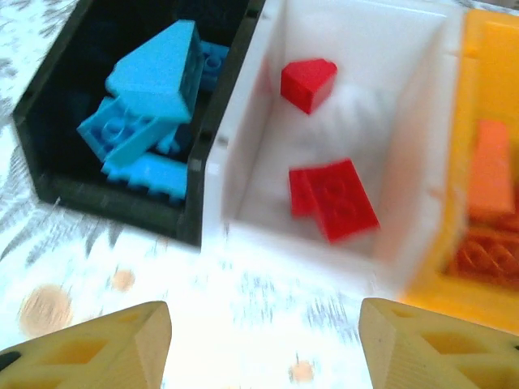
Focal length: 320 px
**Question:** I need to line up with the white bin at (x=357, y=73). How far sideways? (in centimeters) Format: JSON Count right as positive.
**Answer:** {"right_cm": 7.8}

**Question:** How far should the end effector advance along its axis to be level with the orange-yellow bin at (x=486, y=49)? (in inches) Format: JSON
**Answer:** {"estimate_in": 5.8}

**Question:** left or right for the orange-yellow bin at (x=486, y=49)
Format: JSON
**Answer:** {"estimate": "right"}

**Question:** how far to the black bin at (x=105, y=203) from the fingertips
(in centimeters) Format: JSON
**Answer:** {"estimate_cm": 15.2}

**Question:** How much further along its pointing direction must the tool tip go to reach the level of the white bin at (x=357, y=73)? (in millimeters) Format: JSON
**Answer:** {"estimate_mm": 204}

